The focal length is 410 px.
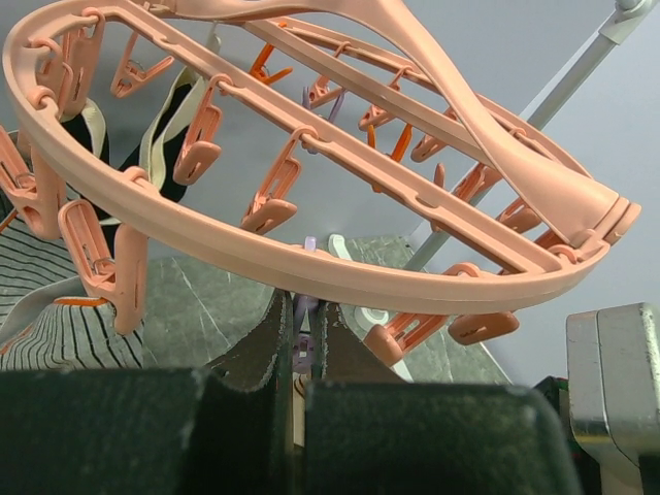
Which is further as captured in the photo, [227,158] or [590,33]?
[590,33]

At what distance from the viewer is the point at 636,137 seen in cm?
69.8

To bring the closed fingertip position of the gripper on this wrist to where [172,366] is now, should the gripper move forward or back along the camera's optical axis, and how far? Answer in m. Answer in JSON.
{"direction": "forward", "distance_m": 0.353}

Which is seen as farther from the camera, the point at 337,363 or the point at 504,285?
the point at 504,285

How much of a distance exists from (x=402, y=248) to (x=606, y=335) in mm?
861

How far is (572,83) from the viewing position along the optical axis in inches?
17.10

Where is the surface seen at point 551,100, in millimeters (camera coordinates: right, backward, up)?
(251, -451, 169)

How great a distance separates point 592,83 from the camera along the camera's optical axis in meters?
0.736

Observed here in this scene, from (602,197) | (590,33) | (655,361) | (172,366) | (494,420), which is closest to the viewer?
(494,420)

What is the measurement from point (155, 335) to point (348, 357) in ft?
1.626

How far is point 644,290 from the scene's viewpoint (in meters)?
0.710

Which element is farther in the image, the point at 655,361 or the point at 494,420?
the point at 655,361

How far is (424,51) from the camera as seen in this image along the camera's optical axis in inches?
6.26

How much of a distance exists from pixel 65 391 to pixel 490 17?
671 millimetres

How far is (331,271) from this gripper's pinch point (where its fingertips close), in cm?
3.9

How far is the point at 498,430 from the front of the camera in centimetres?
3.1

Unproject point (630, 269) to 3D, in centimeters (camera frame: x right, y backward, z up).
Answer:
(54.6, -72.1, -3.5)

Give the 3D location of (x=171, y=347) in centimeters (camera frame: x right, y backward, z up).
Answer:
(-20.2, -51.8, -12.5)

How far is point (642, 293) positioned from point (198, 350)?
2.484 ft

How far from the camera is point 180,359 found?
51.4 centimetres

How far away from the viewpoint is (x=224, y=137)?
0.509 meters

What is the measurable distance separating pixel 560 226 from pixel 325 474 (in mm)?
154

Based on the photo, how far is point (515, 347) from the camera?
34.81 inches

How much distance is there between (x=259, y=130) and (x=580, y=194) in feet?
1.454

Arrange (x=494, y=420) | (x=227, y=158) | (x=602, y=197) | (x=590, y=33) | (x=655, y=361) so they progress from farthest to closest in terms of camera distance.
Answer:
(x=590, y=33), (x=227, y=158), (x=602, y=197), (x=655, y=361), (x=494, y=420)

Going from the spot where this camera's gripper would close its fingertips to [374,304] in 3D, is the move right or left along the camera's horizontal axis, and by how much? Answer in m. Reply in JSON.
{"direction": "right", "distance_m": 0.020}

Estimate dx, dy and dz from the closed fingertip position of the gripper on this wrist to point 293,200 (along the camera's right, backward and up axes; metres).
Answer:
(-0.053, -0.529, 0.101)
